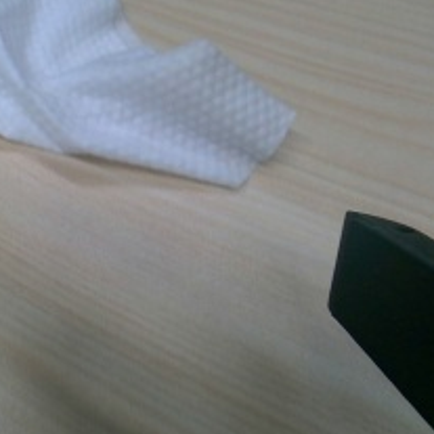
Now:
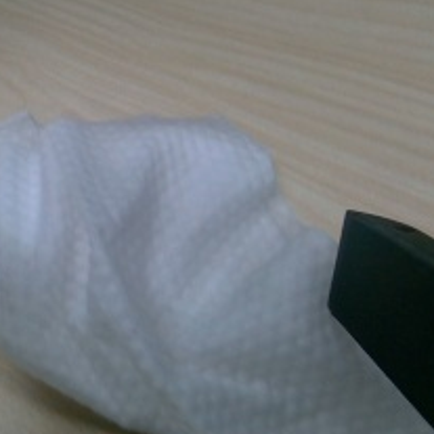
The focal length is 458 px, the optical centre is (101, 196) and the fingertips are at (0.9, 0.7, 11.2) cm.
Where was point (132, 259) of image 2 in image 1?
[14, 37]
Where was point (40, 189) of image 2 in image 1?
out of view
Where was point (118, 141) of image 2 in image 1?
out of view
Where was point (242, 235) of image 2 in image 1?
[95, 39]
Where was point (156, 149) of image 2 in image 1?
out of view
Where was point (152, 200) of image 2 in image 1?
[29, 10]
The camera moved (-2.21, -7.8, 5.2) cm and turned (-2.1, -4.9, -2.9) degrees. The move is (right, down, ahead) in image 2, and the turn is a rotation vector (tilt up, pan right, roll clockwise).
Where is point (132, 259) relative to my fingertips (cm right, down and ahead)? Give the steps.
Match in image 1: (14, 37)
Lens distortion: small
With the camera's turn undone = (14, 37) rotated by (2.1, 4.9, 2.9) degrees = (62, 17)
Disparity in y = 17 - 259 = -242 px
Pixels from centre = 17 - 196 = -179 px
Depth = (focal length * move down - pixels from centre * move ahead) / disparity = (458 * (-7.8) - (-179) * 5.2) / (-242) = (-3572.4 - (-930.8)) / (-242) = -2641.6 / (-242) = 10.9 cm
Right of the camera = (x - centre x) * depth / focal length = (132 - 101) * 10.9 / 458 = 0.7 cm
Down from the camera = (y - centre y) * depth / focal length = (259 - 196) * 10.9 / 458 = 1.5 cm
Offset = (right, down, depth) - fingertips = (0.7, 1.5, 10.9) - (0.9, 0.7, 11.2) = (-0.2, 0.8, -0.3) cm
Between the fingers? yes
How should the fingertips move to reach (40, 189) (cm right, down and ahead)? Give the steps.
Match in image 1: out of view, so can't triangulate
Depth by eye ≈ 11.8 cm
Right of the camera = (x - centre x) * depth / focal length = (40 - 101) * 11.8 / 458 = -1.6 cm
Down from the camera = (y - centre y) * depth / focal length = (189 - 196) * 11.8 / 458 = -0.2 cm
Offset = (right, down, depth) - fingertips = (-1.6, -0.2, 11.8) - (0.9, 0.7, 11.2) = (-2.5, -0.9, 0.6) cm
Between the fingers? maybe
